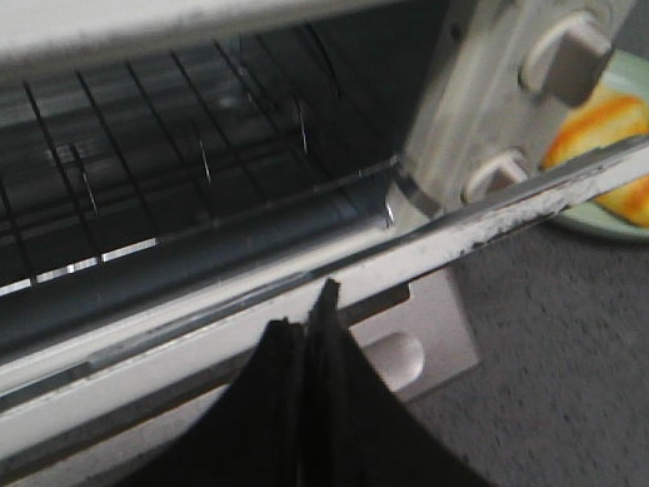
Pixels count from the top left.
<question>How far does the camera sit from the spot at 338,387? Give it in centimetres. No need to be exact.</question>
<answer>9</answer>
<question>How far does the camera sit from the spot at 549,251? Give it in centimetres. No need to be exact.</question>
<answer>37</answer>
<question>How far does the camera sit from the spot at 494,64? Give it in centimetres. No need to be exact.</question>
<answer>22</answer>
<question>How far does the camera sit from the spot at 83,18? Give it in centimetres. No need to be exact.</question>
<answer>13</answer>
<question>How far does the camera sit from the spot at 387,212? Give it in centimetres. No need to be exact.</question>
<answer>32</answer>
